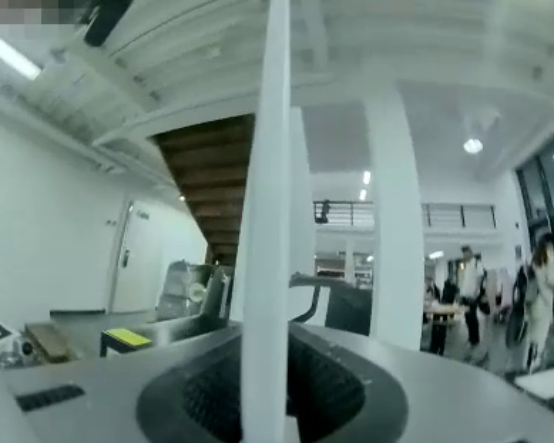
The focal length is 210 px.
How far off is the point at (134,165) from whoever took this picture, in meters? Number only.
2.821
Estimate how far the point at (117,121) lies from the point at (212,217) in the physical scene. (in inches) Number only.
71.0
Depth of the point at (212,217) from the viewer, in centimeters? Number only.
303.6
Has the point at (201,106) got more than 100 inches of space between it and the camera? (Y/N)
N.
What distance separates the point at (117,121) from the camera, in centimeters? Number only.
216.5
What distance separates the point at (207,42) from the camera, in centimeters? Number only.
131.2
